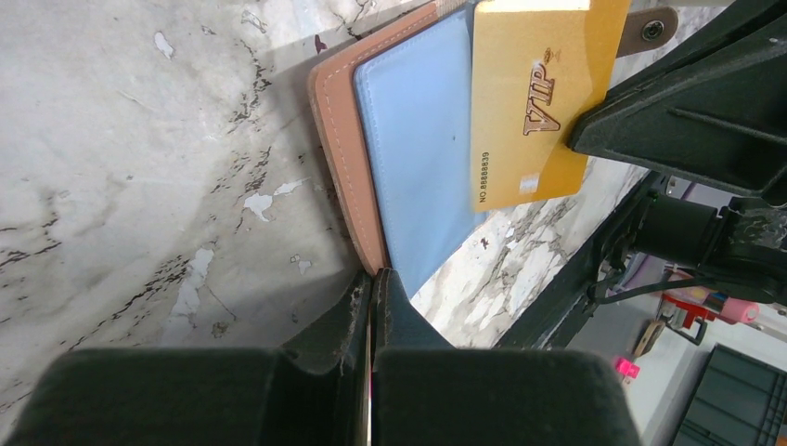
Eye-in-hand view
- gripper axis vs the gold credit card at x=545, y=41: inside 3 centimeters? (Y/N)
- N.
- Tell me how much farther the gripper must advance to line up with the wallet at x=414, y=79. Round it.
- Roughly 0.03 meters.
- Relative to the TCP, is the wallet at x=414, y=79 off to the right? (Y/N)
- Y.
